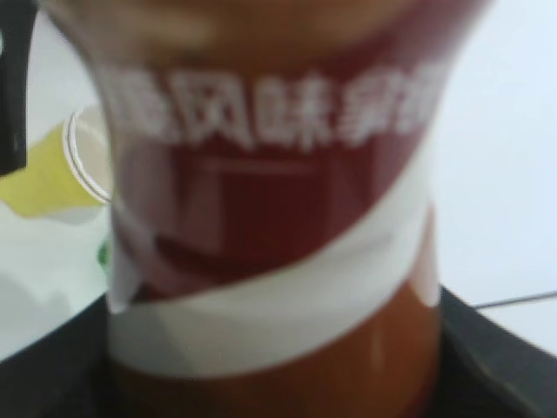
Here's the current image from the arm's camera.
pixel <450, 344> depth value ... 7 centimetres
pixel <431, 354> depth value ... 8 centimetres
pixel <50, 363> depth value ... 7 centimetres
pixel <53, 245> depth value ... 39 centimetres
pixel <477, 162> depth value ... 46 centimetres
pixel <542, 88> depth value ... 45 centimetres
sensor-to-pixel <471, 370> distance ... 7 centimetres
